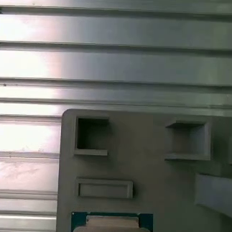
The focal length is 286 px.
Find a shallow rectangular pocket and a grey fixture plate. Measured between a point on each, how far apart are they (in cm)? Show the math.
Shallow rectangular pocket: at (104, 189), depth ≈ 28.4 cm
Grey fixture plate: at (167, 189), depth ≈ 29.5 cm
Difference across the image ≈ 6.6 cm
Depth difference = 29.5 − 28.4 = 1.1 cm
Distance = √(difference across the image² + depth difference²) = √(6.6² + 1.1²) = 6.7 cm
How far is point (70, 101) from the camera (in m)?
0.307
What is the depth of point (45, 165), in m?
0.303
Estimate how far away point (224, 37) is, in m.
0.310
